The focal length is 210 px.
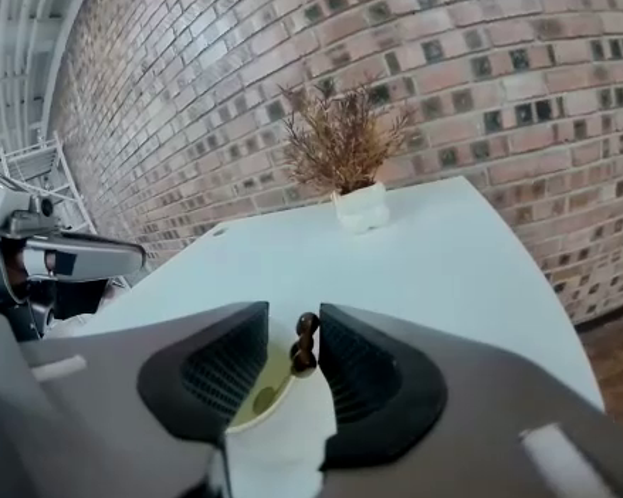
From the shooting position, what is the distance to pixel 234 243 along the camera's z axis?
55.1cm

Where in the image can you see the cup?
[263,396]

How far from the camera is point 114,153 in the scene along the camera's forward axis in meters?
0.837

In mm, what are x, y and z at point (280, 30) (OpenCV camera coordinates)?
(-69, -522, 347)

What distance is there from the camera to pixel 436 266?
0.850ft

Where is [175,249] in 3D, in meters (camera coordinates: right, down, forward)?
(-0.733, 0.025, 1.045)

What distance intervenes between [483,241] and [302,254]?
28.5cm

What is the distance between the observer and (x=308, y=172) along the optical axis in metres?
0.361

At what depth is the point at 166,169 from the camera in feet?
2.440

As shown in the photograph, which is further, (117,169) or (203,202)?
(117,169)

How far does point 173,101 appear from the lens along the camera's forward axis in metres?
0.548

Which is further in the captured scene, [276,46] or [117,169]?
[117,169]

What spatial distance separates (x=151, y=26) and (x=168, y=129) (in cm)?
42.4

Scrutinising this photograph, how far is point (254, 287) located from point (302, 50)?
1.753 feet

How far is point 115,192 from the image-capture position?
1033mm

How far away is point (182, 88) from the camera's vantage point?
1.675ft

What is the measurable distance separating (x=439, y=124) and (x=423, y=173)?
12.1cm

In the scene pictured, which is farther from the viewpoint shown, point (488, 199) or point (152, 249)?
point (152, 249)
